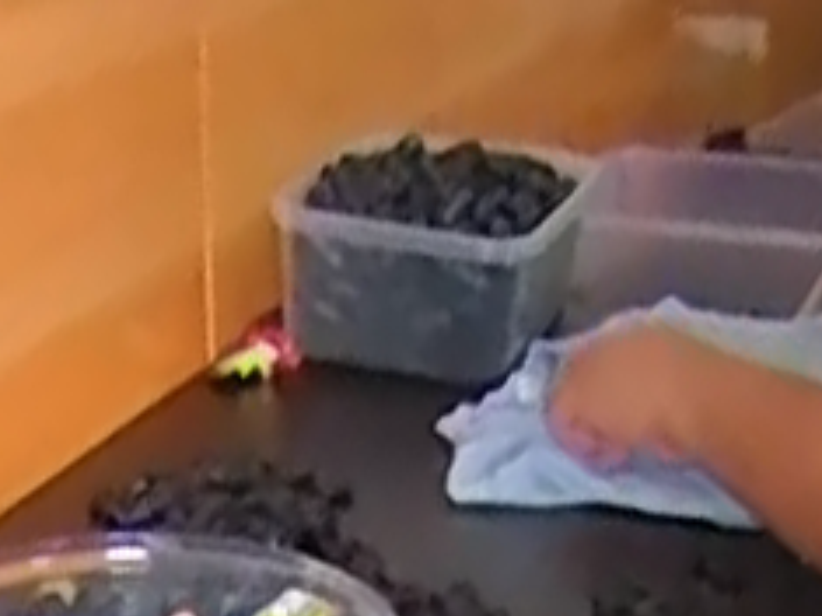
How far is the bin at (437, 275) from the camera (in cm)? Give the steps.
Opposite edges: (279, 256), (574, 256)
Real size ≈ 17.8 cm
Size in pixels = 574 - 279 = 295 px
Focal length ≈ 2120 px
Depth = focal length · real size / size in pixels = 2120 · 17.8 / 295 = 127.9 cm
